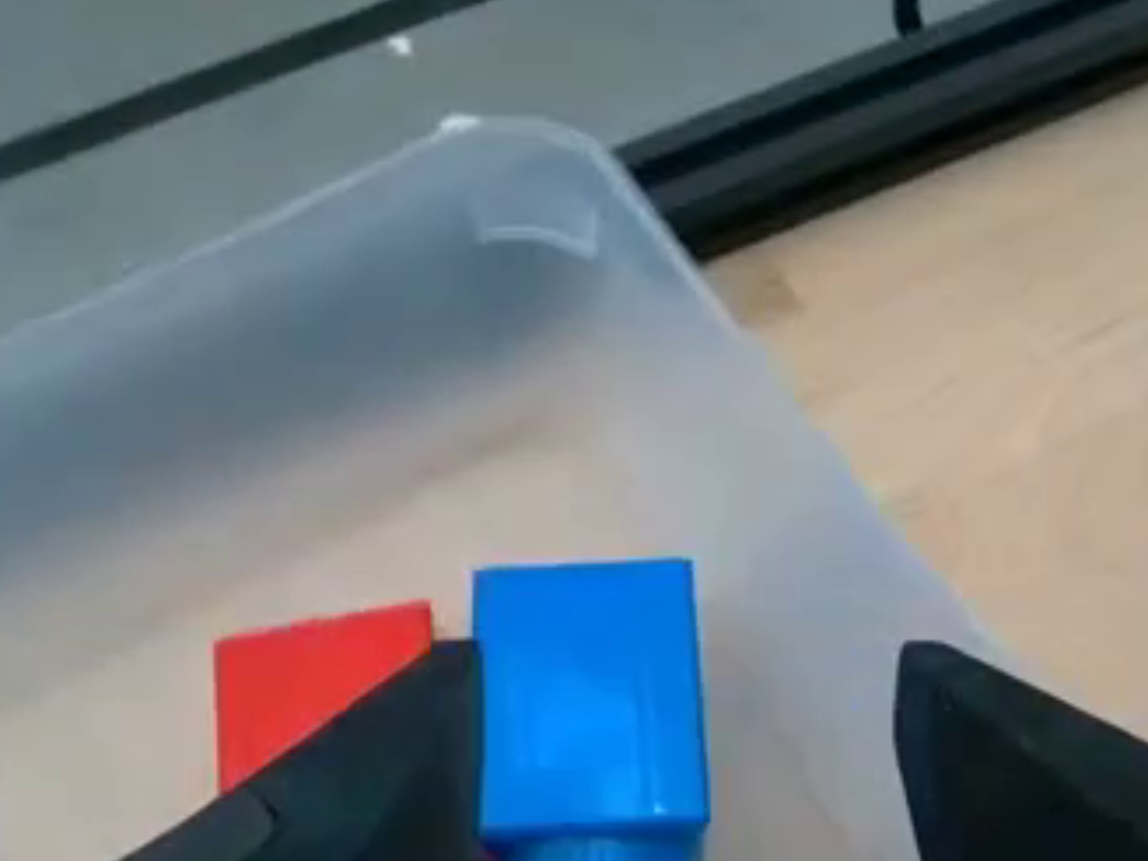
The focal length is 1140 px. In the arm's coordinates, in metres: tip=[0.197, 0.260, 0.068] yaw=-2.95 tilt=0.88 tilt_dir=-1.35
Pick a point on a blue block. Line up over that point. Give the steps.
Blue block: at (589, 729)
Going straight down, the gripper lands at: (671, 822)
Offset right in the picture ~ -0.011 m
Offset up in the picture ~ 0.012 m
Picture right, in the arm's axes = (cos(yaw), sin(yaw)) = (cos(-2.95), sin(-2.95)) = (-0.982, -0.190)
Picture up, in the arm's axes = (-sin(yaw), cos(yaw)) = (0.190, -0.982)
Move = offset right * picture right + offset up * picture up = -0.011 * (-0.982, -0.190) + 0.012 * (0.190, -0.982) = (0.013, -0.010) m
New position = tip + move = (0.197, 0.260) + (0.013, -0.010) = (0.210, 0.250) m
Distance to move = sqrt(0.013**2 + (-0.010)**2) = 0.016 m
Lined up already (within 0.02 m)? 0.016 < 0.02, so yes
